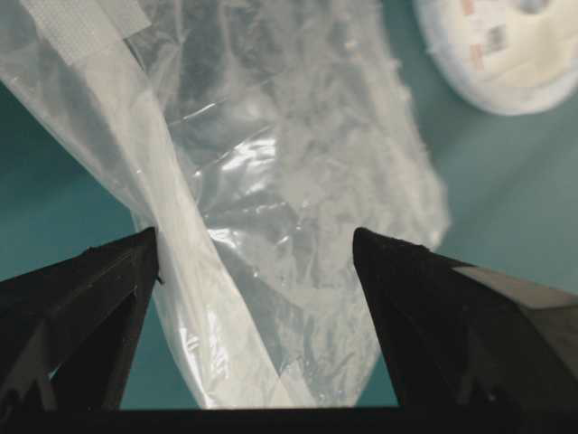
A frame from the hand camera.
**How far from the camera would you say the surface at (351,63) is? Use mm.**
260 millimetres

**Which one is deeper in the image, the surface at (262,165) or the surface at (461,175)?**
the surface at (461,175)

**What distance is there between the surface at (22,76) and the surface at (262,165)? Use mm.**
97 millimetres

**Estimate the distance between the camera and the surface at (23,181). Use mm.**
189 millimetres

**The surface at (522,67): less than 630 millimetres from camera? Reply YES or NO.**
YES

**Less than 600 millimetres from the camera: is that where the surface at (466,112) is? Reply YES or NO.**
YES

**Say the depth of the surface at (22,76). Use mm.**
195 millimetres

